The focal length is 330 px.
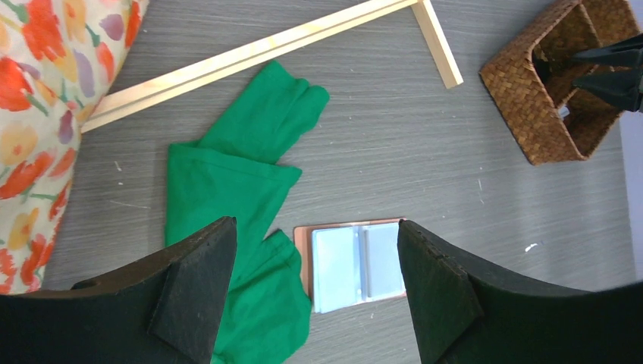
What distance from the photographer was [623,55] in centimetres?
38.9

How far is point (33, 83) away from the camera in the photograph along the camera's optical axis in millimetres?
164

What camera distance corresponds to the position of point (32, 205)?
21.9cm

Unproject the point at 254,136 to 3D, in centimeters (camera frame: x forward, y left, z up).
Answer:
(35.4, 7.2, 5.2)

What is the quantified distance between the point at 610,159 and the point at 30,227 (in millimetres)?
858

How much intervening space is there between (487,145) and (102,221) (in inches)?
20.47

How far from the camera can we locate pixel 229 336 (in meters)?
0.332

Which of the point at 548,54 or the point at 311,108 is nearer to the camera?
the point at 311,108

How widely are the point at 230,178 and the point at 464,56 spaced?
40.4cm

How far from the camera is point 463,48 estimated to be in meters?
0.501

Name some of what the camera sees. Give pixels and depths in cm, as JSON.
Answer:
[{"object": "basket", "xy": [531, 98], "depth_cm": 46.1}]

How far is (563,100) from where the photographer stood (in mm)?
488

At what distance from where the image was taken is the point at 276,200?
35.1 centimetres

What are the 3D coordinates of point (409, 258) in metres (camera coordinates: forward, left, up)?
(0.127, -0.034, -0.029)

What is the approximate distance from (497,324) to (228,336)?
1.059 ft

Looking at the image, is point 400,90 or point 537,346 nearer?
point 537,346

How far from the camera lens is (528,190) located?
0.538 metres

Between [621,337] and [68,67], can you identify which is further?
[68,67]
